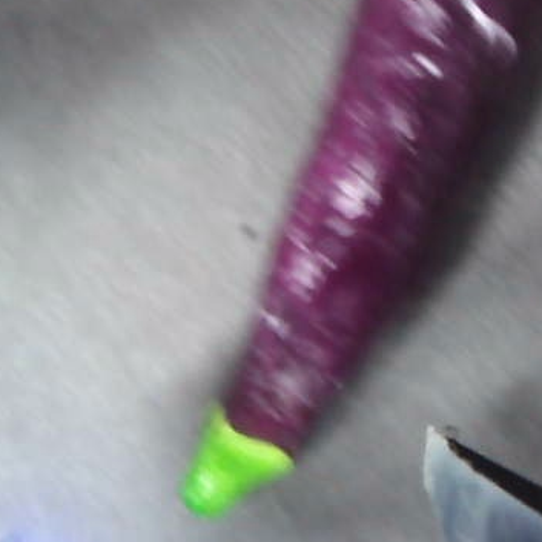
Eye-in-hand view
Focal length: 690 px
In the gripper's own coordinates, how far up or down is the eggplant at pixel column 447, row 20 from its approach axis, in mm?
up: 78 millimetres
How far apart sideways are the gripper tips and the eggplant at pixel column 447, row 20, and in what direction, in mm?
right: 49 millimetres
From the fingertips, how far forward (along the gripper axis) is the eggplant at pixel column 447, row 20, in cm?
3.2 centimetres
